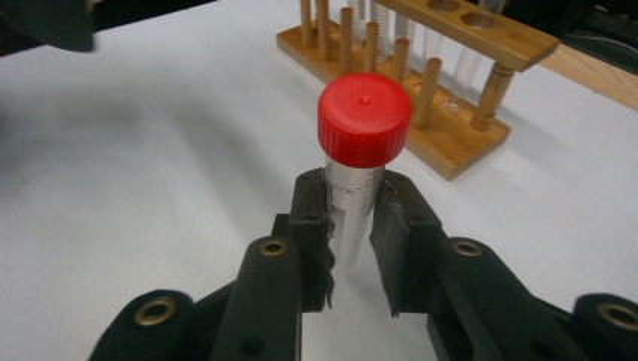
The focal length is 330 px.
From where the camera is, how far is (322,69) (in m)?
0.304

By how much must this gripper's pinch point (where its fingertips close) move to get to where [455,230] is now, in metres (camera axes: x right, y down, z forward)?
(0.080, 0.024, 0.099)

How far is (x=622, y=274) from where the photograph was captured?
0.624 feet

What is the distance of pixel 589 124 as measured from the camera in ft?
0.885

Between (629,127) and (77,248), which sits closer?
(77,248)

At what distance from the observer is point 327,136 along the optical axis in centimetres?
7.3

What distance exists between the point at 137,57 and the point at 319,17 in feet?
0.698

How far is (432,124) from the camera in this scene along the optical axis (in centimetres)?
25.4

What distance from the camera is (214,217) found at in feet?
0.733

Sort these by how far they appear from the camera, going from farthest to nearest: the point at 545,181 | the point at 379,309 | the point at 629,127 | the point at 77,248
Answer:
the point at 629,127
the point at 545,181
the point at 77,248
the point at 379,309

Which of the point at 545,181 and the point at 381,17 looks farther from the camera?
the point at 381,17

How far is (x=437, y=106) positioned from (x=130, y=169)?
0.249 meters

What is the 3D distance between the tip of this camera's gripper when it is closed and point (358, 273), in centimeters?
9.7

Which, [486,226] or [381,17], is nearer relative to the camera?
[486,226]

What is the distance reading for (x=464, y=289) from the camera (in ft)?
0.197

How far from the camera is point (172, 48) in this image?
0.365 meters

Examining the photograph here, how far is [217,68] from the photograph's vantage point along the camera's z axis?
1.107ft

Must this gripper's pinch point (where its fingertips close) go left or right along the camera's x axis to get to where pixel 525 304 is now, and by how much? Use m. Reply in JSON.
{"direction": "right", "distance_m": 0.027}

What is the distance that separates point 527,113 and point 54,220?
0.377 metres

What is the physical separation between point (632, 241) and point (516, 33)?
0.149 metres

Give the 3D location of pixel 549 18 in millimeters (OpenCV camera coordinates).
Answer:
(940, -658, 1310)

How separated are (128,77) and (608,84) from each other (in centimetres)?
49.4

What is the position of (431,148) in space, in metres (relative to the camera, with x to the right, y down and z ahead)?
(0.082, -0.024, 0.237)

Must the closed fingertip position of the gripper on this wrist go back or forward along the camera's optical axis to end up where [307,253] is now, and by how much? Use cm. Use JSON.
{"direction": "back", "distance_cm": 3.5}

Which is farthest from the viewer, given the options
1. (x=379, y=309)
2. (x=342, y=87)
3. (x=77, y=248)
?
(x=77, y=248)

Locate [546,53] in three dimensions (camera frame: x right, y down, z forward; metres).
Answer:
(0.136, -0.076, 0.192)

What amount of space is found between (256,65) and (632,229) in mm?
333
